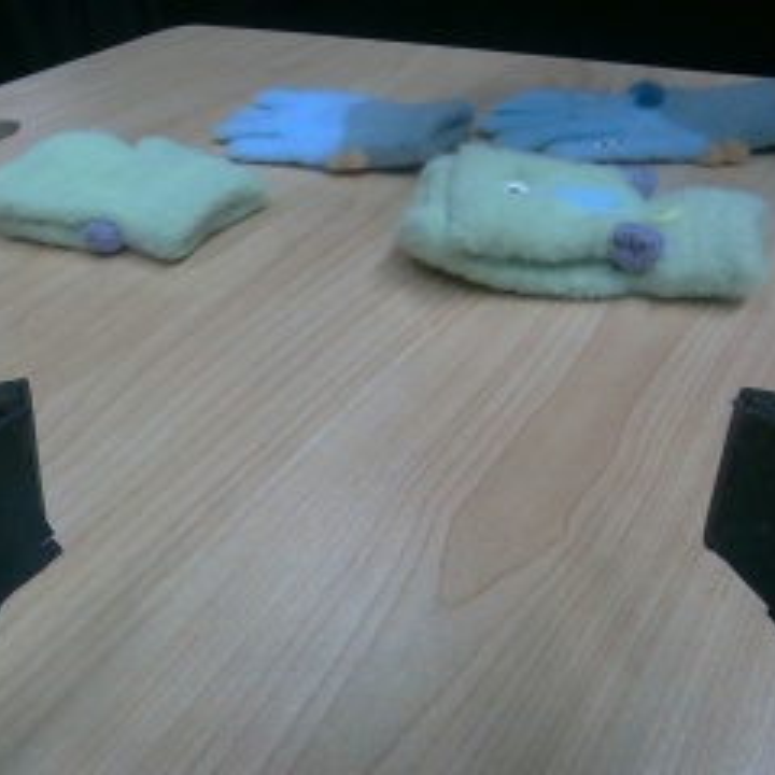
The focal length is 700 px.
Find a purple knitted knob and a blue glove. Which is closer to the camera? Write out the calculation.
Purple knitted knob: at (634, 240), depth ≈ 21.5 cm
Blue glove: at (337, 130), depth ≈ 33.3 cm
Comparison: 21.5 < 33.3
Answer: purple knitted knob
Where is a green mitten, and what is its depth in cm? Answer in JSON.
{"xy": [98, 195], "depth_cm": 28.2}
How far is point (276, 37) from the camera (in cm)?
53.3
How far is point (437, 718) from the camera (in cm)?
12.7
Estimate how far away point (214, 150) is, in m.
0.360
